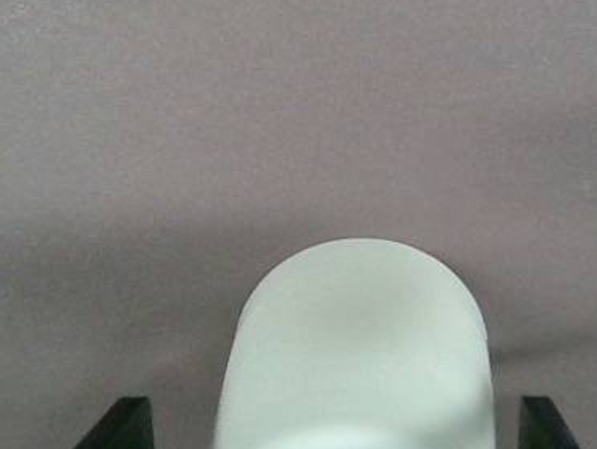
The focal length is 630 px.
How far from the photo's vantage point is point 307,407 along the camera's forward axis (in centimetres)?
11.7

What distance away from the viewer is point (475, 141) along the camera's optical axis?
0.560ft

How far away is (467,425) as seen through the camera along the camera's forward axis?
11.6 cm

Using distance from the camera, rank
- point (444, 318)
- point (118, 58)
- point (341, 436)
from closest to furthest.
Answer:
point (341, 436) < point (444, 318) < point (118, 58)

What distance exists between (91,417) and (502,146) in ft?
0.49

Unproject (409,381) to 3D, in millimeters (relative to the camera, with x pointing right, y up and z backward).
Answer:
(21, -30, -119)

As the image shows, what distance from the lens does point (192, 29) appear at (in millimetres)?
170

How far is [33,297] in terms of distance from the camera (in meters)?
0.20

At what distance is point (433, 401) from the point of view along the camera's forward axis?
0.381 feet

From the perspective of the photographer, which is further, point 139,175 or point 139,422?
point 139,175

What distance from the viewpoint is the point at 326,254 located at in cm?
17.8

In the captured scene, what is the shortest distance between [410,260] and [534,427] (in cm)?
5.6

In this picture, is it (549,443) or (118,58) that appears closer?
(549,443)

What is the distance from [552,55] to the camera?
0.532 feet

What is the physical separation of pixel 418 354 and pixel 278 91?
82 mm

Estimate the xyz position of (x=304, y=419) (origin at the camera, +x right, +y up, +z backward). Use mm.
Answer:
(1, -35, -114)

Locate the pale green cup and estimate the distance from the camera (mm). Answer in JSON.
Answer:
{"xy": [352, 440], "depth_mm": 106}
